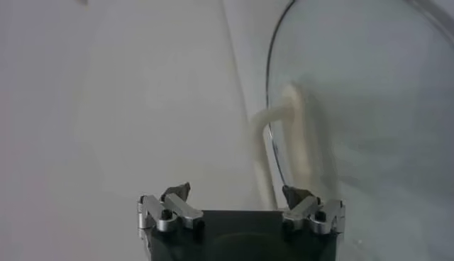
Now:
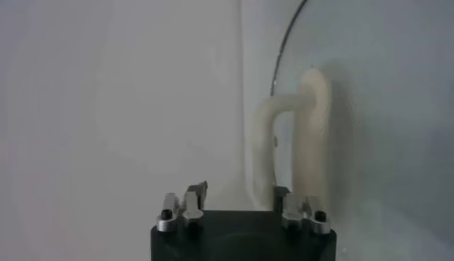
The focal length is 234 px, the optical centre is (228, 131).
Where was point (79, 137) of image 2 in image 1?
[109, 172]
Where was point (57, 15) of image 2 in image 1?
[80, 72]
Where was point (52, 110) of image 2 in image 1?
[84, 152]
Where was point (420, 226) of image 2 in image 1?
[387, 191]
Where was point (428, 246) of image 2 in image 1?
[395, 205]
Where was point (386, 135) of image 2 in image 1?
[351, 126]
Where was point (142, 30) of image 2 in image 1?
[151, 71]
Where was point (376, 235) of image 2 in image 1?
[363, 208]
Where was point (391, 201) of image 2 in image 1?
[366, 176]
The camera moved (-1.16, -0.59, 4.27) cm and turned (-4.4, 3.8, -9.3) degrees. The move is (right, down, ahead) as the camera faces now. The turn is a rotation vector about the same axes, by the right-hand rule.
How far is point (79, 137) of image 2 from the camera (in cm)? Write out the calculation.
Match in image 1: (109, 172)
Lens distortion: small
Corrected for the turn = (109, 172) rotated by (4.4, -3.8, 9.3) degrees = (86, 133)
Disparity in x = 86 - 79 = 7 px, too small to triangulate
Estimated depth ~ 44.0 cm
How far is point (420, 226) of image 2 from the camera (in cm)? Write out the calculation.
Match in image 1: (387, 191)
Lens distortion: small
Corrected for the turn = (387, 191) rotated by (4.4, -3.8, 9.3) degrees = (353, 192)
Disparity in x = 353 - 420 = -67 px
Pixels from centre = 353 - 228 = 125 px
Depth = (focal length * move right - pixels from centre * move ahead) / disparity = (234 * (-1.16) - 125 * 4.27) / (-67) = (-271.44 - 533.75) / (-67) = -805.19 / (-67) = 12.0 cm
